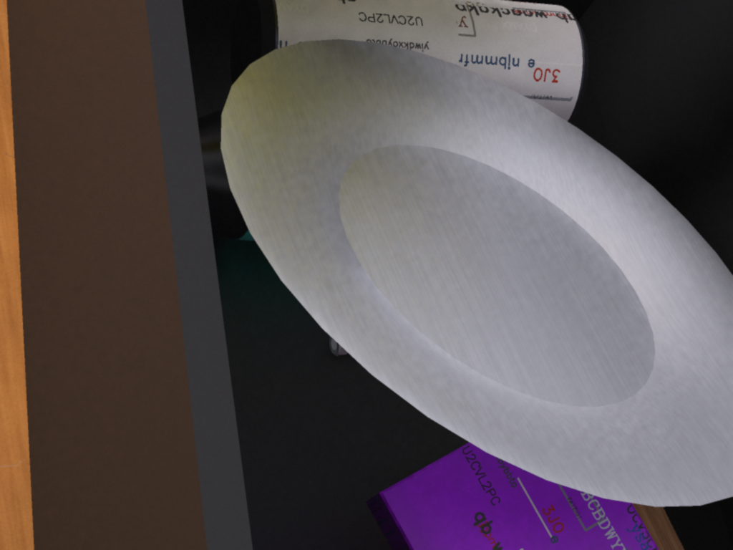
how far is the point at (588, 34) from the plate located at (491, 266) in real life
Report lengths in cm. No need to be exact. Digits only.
29
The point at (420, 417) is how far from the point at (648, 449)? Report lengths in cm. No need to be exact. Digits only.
16
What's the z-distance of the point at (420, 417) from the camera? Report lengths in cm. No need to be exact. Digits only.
55
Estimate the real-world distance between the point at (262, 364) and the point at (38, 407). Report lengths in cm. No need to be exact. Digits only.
10
